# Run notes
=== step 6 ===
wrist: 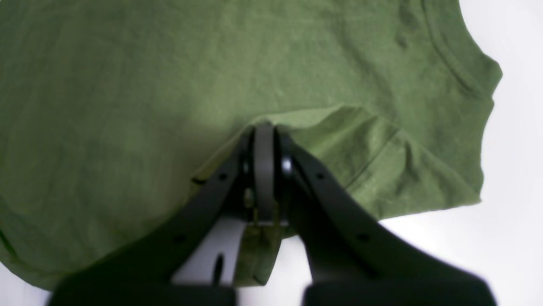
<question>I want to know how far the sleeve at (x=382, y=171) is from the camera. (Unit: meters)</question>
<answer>0.158</answer>
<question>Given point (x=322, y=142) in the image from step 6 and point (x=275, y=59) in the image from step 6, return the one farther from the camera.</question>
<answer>point (x=275, y=59) in the image from step 6</answer>
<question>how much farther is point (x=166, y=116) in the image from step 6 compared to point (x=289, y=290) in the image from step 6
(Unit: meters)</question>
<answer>0.032</answer>
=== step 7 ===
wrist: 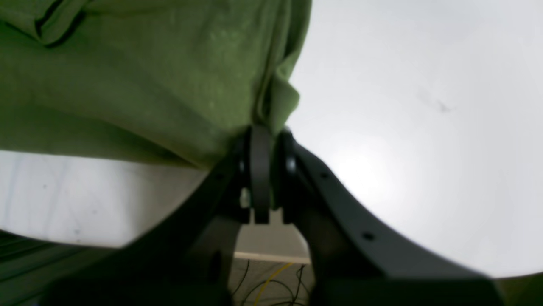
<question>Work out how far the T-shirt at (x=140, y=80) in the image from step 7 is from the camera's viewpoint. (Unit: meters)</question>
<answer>0.102</answer>
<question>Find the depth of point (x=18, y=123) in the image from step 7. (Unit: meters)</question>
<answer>0.103</answer>
